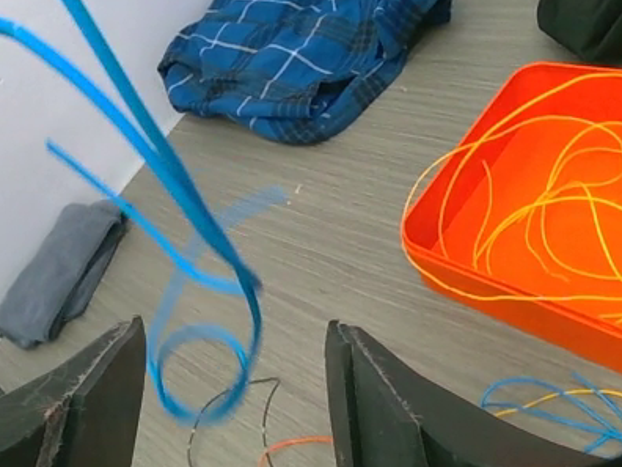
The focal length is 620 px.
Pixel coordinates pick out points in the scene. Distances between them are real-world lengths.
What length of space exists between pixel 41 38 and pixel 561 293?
1.974 feet

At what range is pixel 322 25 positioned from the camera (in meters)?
0.69

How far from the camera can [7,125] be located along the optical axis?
2.239 feet

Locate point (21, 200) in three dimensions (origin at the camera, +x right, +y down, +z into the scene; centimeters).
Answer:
(-35.2, -4.1, 71.8)

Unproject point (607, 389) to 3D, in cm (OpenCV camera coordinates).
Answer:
(17.9, 9.5, 38.7)

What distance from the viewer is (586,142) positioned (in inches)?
19.48

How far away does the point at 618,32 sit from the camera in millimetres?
486

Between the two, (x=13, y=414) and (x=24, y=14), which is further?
(x=24, y=14)

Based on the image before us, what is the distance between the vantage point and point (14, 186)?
707 millimetres

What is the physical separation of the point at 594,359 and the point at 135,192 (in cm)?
51.9

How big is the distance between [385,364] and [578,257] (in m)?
0.37

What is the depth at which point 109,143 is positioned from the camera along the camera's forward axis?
2.580 feet

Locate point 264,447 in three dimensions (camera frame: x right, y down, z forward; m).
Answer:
(-0.035, 0.161, 0.453)

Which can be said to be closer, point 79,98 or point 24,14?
point 24,14

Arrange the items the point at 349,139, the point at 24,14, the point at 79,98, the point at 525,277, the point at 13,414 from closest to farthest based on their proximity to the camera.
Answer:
the point at 13,414 < the point at 525,277 < the point at 349,139 < the point at 24,14 < the point at 79,98

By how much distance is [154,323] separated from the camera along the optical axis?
0.58 metres

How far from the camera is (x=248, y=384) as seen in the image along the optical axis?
494 millimetres

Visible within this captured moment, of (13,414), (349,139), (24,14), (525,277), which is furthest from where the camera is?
(24,14)

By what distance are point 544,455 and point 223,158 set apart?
634 millimetres

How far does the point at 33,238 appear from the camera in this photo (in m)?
0.74

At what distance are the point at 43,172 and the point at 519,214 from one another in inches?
21.57

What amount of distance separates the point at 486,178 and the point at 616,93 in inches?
4.18

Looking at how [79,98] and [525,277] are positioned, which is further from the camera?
[79,98]
